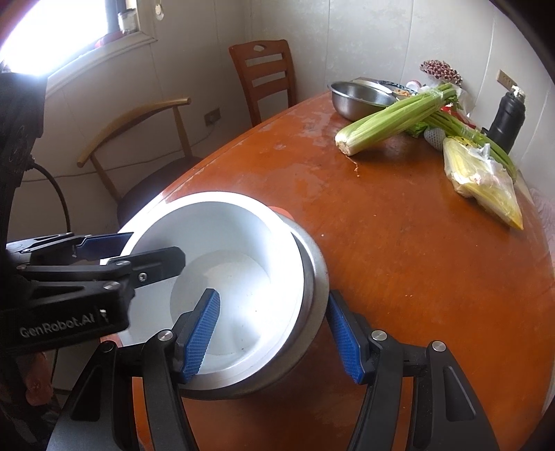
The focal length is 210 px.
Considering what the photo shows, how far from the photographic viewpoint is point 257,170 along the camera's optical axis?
0.290 metres

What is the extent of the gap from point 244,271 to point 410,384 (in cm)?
18.1

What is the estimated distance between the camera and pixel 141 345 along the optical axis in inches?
2.61

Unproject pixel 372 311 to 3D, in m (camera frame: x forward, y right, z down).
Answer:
(0.174, 0.091, 0.069)

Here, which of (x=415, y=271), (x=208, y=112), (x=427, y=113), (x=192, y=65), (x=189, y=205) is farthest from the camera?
(x=208, y=112)

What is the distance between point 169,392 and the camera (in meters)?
0.046

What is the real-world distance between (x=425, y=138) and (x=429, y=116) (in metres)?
0.060

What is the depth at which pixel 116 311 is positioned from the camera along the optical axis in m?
0.061

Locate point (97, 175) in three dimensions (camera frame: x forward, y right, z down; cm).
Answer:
(59.4, -67.7, -24.0)

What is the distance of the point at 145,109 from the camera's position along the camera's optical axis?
60.6 centimetres

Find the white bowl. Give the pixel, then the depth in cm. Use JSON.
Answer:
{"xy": [243, 243], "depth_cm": 13.9}

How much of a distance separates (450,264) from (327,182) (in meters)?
0.196

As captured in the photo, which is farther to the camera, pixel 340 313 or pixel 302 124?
pixel 302 124

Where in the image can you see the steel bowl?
(317, 271)

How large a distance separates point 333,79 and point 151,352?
1238mm

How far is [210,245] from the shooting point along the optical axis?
5.60 inches

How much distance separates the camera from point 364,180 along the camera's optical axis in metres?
0.276

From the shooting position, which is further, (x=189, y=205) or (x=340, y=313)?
(x=189, y=205)

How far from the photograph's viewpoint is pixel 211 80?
856mm
